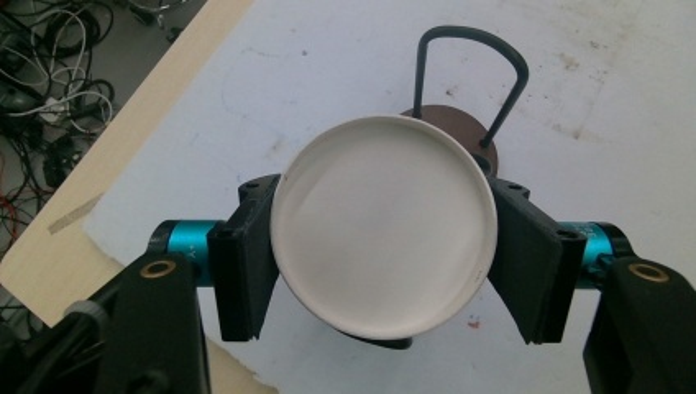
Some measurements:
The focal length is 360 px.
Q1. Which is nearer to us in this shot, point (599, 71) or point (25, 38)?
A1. point (599, 71)

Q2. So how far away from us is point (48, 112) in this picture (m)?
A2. 1.148

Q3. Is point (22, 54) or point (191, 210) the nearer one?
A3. point (191, 210)

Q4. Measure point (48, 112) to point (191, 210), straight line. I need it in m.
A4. 1.193

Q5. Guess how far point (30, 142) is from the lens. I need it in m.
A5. 1.137

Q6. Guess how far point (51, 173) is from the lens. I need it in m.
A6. 1.100

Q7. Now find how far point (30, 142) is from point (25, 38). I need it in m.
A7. 0.363

